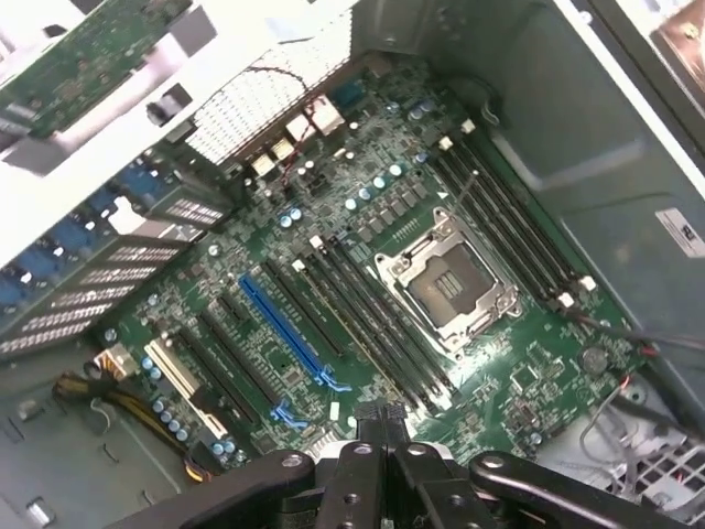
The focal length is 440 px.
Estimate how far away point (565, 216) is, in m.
0.310
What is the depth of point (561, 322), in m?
0.328
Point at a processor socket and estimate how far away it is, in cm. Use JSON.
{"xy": [446, 280], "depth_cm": 32.4}
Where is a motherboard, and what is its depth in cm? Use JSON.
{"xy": [388, 265], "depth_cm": 32.2}
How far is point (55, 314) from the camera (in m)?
0.244
